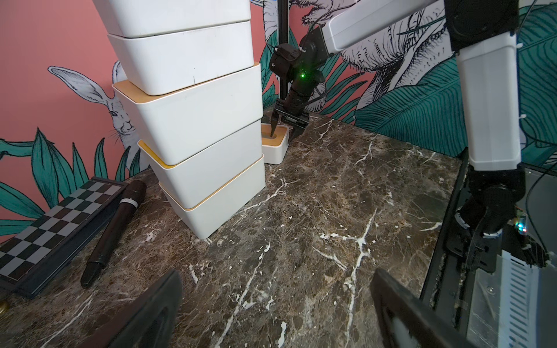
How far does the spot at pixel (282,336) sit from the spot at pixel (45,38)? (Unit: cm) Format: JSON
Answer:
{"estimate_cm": 70.7}
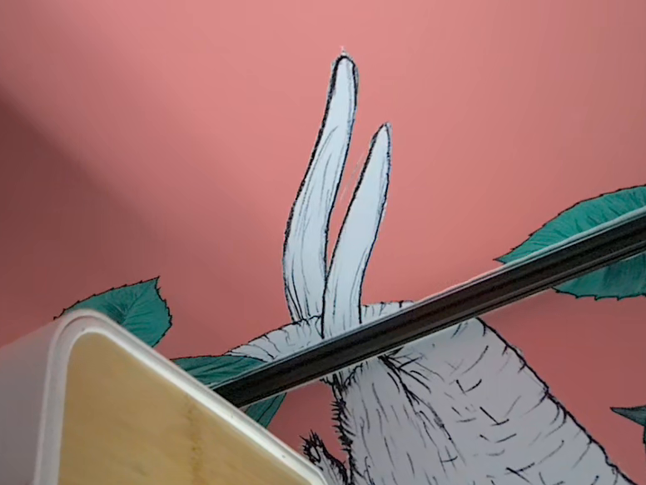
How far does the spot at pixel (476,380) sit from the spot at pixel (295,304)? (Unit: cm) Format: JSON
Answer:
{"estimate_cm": 24.5}
